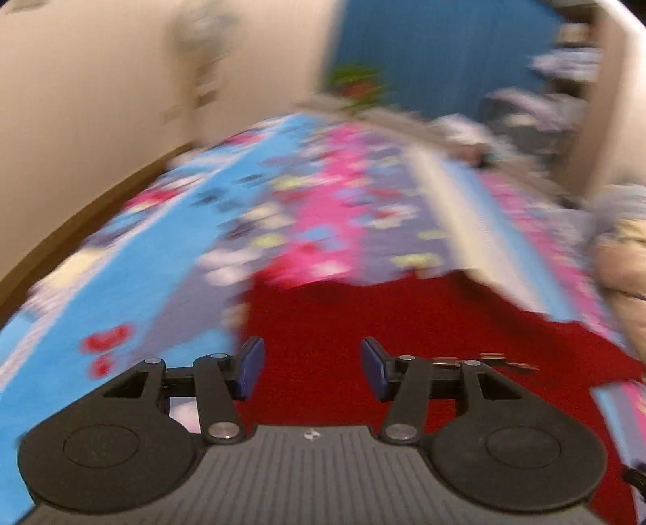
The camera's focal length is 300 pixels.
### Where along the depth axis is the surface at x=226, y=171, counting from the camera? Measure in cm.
59.4 cm

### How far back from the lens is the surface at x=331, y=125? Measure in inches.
46.4 in

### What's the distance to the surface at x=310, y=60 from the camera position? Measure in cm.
146.3 cm

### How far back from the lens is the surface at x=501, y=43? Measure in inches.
60.3 in

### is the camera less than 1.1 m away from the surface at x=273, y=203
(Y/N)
Y

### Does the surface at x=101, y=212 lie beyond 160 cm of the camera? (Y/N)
N

